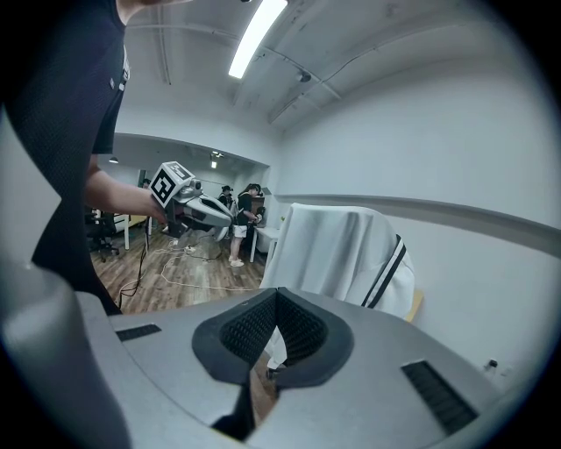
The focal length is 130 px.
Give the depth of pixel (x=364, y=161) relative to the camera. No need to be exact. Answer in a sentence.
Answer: That's 4 feet.
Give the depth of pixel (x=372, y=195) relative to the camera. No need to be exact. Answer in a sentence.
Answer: That's 4 feet.
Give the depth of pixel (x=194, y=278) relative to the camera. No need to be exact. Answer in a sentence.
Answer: That's 6 feet.
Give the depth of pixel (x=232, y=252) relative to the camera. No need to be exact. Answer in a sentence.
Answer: That's 8 feet.
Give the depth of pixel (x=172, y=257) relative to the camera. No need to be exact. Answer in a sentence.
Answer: That's 7 feet.
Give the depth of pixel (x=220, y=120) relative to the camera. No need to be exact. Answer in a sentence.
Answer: That's 7 feet.
